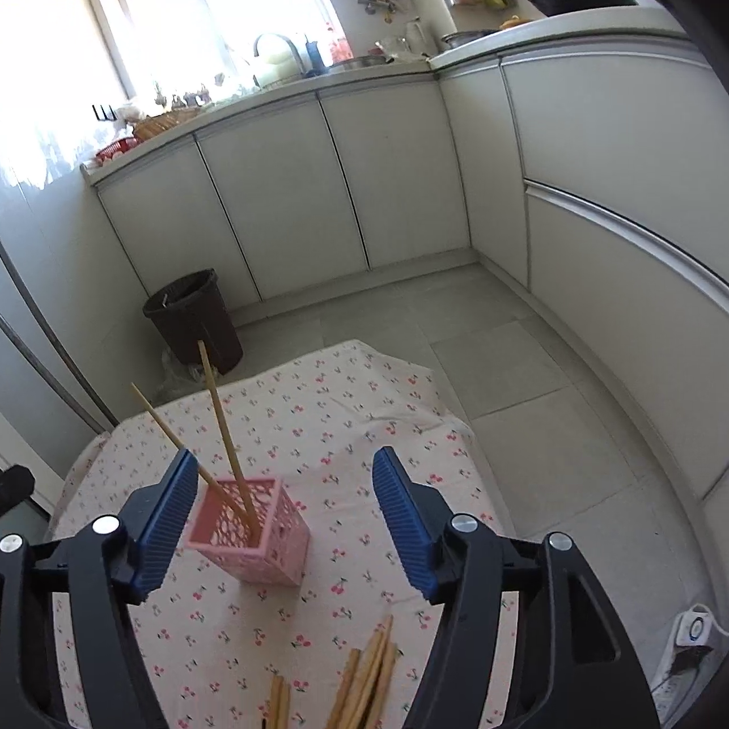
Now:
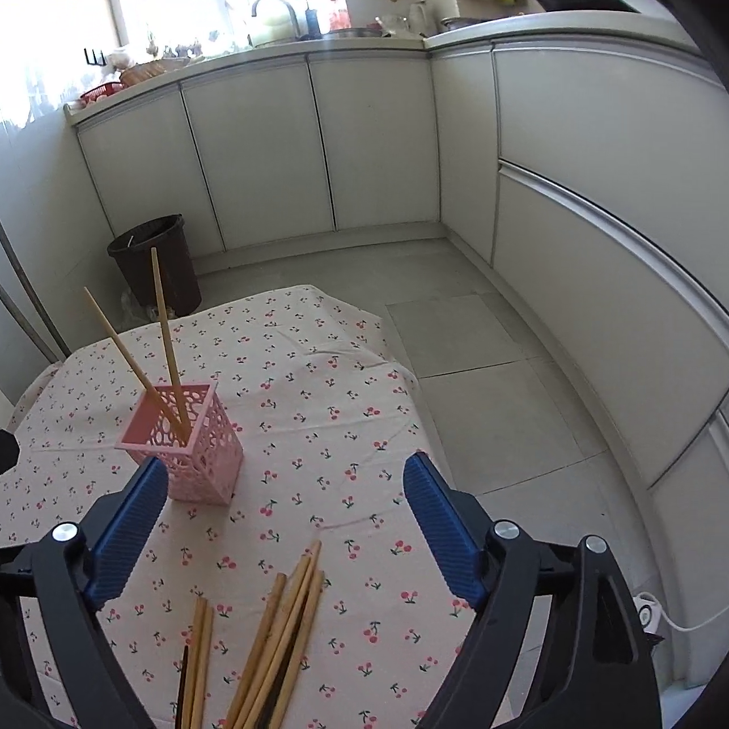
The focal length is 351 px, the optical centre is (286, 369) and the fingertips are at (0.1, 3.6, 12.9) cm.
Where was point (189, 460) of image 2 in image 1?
[261, 557]
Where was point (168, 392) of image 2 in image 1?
[231, 485]
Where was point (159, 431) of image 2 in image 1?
[224, 521]
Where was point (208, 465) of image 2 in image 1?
[279, 556]
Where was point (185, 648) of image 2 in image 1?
[263, 721]
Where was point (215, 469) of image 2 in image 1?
[285, 557]
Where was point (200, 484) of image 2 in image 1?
[271, 573]
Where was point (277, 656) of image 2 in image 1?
[353, 722]
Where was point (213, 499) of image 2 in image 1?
[283, 582]
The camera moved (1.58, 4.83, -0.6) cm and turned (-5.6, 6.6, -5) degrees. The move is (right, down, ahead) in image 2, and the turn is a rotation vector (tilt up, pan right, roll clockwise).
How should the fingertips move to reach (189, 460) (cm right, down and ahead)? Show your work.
Same point in image 1: (261, 557)
Lens distortion: too large to triangulate
Depth ≈ 26.2 cm
Right of the camera ≈ -7.6 cm
Down from the camera ≈ 7.1 cm
Offset = (right, down, depth) − fingertips = (-7.6, 7.1, 26.2) − (0.1, 3.6, 12.9) = (-7.7, 3.5, 13.3) cm
Would closing now pinch that exact spot? no
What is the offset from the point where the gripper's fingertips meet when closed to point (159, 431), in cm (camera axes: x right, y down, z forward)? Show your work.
Same point in image 1: (224, 521)
Lens distortion: too large to triangulate
Depth ≈ 30.8 cm
Right of the camera ≈ -11.8 cm
Down from the camera ≈ 5.8 cm
Offset = (right, down, depth) − fingertips = (-11.8, 5.8, 30.8) − (0.1, 3.6, 12.9) = (-11.9, 2.2, 17.9) cm
Would closing now pinch that exact spot? no
